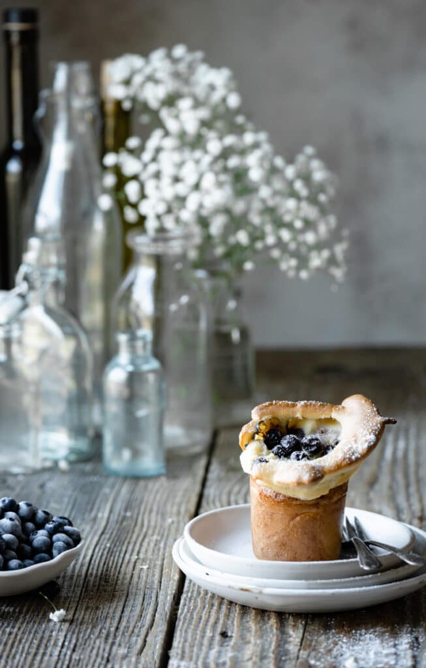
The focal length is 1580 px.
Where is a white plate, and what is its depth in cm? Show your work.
Location: (239, 558)
Endpoints: (188, 544), (410, 548)
Span in pixels = √((410 − 188)² + (548 − 544)²) = 222 px
Real span ≈ 15.2 cm
Depth = focal length × real span ÷ span in pixels = 1580 × 15.2 ÷ 222 = 108.2 cm
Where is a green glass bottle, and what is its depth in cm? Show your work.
Location: (114, 140)
Endpoints: (106, 60), (126, 269)
Span in pixels = √((126 − 106)² + (269 − 60)²) = 210 px
Real span ≈ 20.2 cm
Depth = focal length × real span ÷ span in pixels = 1580 × 20.2 ÷ 210 = 152.0 cm
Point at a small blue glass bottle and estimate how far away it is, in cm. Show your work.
Location: (134, 408)
Endpoints: (134, 331), (134, 476)
Span in pixels = 476 − 331 = 145 px
Real span ≈ 12.4 cm
Depth = focal length × real span ÷ span in pixels = 1580 × 12.4 ÷ 145 = 135.1 cm
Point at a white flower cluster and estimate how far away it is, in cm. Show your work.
Location: (222, 171)
Endpoints: (115, 74), (338, 280)
Span in pixels = √((338 − 115)² + (280 − 74)²) = 304 px
Real span ≈ 28.0 cm
Depth = focal length × real span ÷ span in pixels = 1580 × 28.0 ÷ 304 = 145.5 cm
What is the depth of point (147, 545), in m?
1.165
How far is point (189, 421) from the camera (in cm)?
142.6
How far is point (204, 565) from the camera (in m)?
1.048
